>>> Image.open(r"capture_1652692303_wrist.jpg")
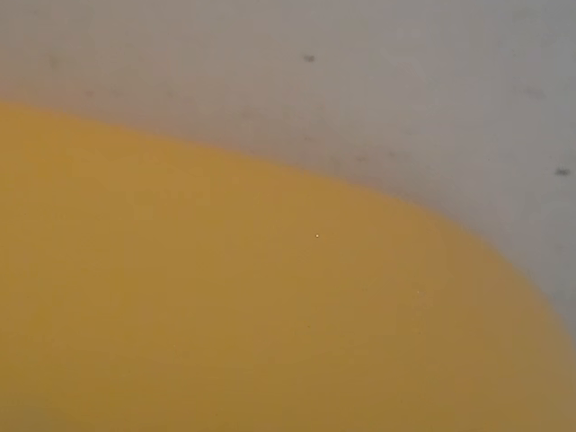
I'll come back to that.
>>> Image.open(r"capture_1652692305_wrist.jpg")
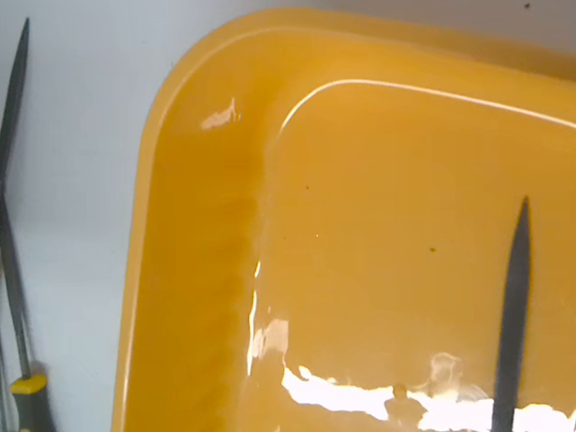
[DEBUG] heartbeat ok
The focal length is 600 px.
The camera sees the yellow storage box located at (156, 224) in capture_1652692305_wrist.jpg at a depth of 7.7 inches.
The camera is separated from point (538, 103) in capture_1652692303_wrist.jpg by 3.1 inches.
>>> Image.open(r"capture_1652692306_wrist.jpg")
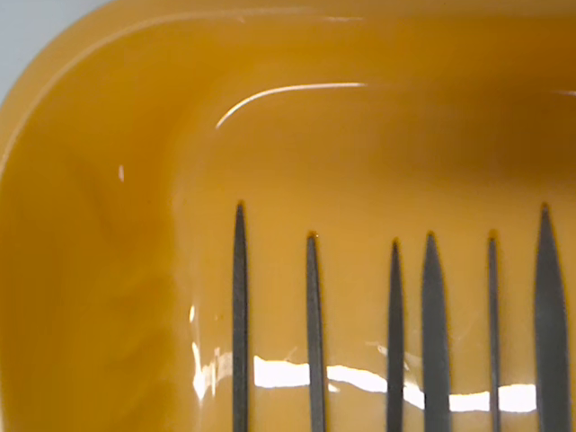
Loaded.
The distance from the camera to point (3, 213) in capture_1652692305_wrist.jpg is 11.8 inches.
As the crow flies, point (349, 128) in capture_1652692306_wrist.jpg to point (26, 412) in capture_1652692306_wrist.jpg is 3.8 inches.
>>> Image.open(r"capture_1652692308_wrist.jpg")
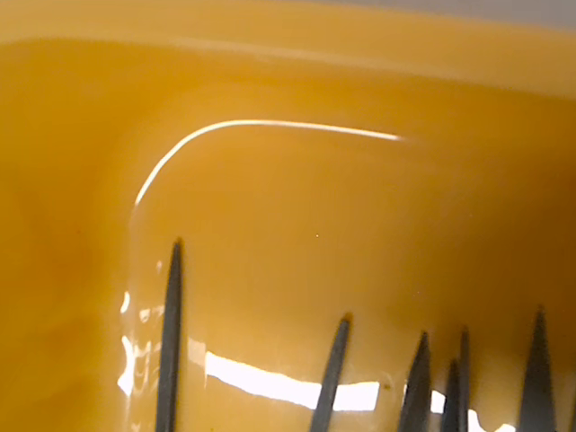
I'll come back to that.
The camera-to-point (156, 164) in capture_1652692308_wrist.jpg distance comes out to 5.5 inches.
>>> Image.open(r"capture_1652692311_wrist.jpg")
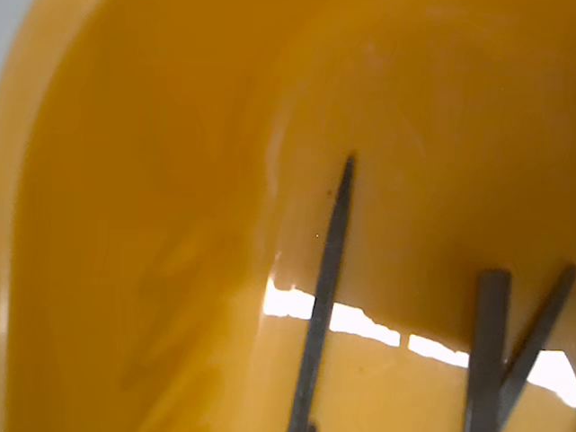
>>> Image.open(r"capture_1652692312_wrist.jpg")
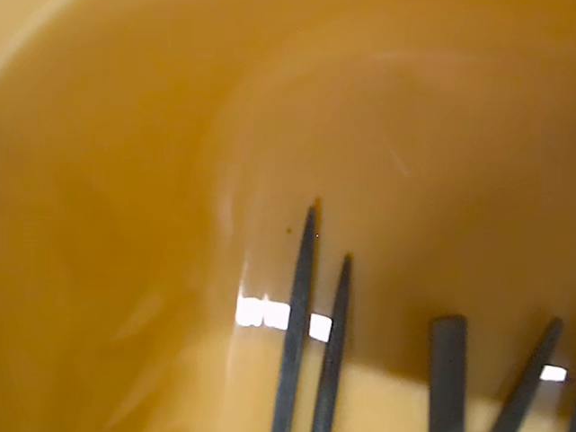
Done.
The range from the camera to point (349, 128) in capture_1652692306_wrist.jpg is 6.1 inches.
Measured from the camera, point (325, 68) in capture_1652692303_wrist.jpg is 3.2 inches away.
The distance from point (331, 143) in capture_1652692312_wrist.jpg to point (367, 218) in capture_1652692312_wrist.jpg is 0.6 inches.
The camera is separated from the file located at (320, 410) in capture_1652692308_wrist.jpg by 5.5 inches.
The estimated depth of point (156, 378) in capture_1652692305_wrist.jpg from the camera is 8.7 inches.
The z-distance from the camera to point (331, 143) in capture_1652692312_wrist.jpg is 4.2 inches.
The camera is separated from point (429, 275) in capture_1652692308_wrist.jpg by 5.0 inches.
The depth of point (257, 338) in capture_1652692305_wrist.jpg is 10.0 inches.
